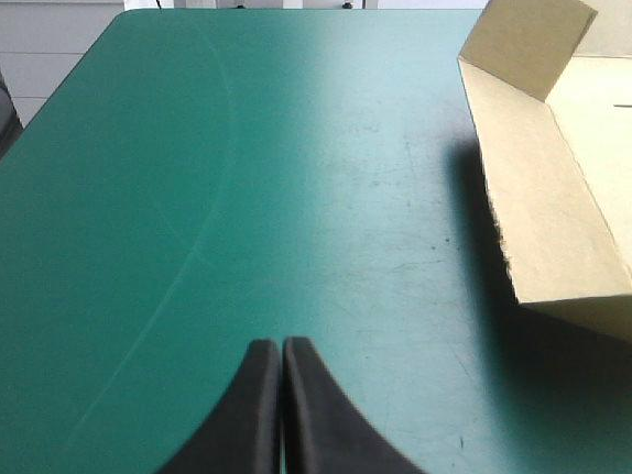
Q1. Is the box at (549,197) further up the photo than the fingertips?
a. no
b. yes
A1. b.

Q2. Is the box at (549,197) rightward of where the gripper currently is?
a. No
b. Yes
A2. b.

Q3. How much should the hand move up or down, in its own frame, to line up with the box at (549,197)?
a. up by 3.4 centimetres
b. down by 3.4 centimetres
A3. b.

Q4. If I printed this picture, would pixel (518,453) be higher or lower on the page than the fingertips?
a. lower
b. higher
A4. a.

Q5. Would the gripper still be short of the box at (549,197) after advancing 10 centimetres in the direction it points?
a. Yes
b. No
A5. a.

